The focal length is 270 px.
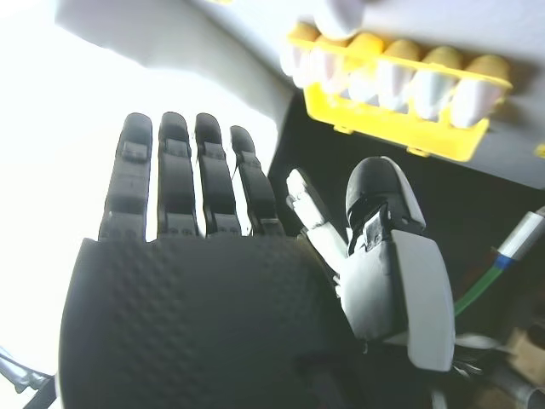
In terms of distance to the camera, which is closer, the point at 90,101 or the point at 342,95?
the point at 90,101

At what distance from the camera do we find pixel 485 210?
0.687 metres

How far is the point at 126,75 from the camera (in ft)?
1.213

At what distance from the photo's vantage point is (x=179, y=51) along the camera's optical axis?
1.369 feet

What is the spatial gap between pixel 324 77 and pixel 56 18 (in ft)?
1.058

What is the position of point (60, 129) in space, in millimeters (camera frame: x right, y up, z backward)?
(-268, 114, -329)

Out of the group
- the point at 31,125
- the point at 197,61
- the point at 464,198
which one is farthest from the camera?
the point at 464,198

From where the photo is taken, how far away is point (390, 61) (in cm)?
29.5

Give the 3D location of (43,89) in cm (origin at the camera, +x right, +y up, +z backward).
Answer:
(-27.3, 15.4, -30.3)

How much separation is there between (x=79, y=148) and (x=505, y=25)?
47.9 cm

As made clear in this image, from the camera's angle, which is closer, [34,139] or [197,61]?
[34,139]

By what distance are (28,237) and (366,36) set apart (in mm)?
480

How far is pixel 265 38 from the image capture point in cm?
43.5

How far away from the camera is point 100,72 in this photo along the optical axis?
34.4cm

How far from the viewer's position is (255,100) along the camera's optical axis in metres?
0.570

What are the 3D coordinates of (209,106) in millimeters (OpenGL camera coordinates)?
(-117, 205, -487)

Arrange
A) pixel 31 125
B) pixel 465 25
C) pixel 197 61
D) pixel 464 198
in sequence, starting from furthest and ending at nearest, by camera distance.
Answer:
pixel 464 198, pixel 197 61, pixel 31 125, pixel 465 25

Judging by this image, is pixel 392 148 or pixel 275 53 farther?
pixel 392 148

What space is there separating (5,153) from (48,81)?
98 millimetres

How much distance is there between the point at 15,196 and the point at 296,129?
59.6 cm

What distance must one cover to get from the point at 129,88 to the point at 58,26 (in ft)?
0.331

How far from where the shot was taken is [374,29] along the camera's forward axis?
30.0 cm

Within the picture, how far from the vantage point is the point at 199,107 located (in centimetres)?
47.3
